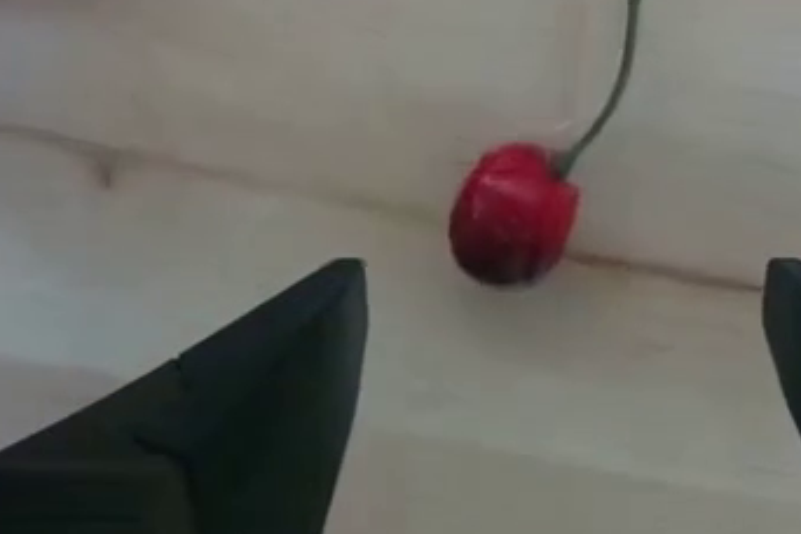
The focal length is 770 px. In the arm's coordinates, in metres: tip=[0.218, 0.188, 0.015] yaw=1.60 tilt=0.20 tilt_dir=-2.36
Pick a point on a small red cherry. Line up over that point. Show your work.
Small red cherry: pixel (518, 214)
Spot straight below the gripper: (594, 239)
Error right in the picture ≈ -0.012 m
Error up in the picture ≈ 0.008 m
Picture right, in the arm's axes = (cos(yaw), sin(yaw)) = (cos(1.60), sin(1.60)) = (-0.029, 1.000)
Picture up, in the arm's axes = (-sin(yaw), cos(yaw)) = (-1.000, -0.029)
Move = error right × picture right + error up × picture up = -0.012 × (-0.029, 1.000) + 0.008 × (-1.000, -0.029) = (-0.008, -0.012) m
New position = tip + move = (0.218, 0.188) + (-0.008, -0.012) = (0.210, 0.176) m
Distance to move = √((-0.008)² + (-0.012)²) = 0.014 m
Lined up before moving (within 0.02 m)? 0.014 < 0.02, so yes
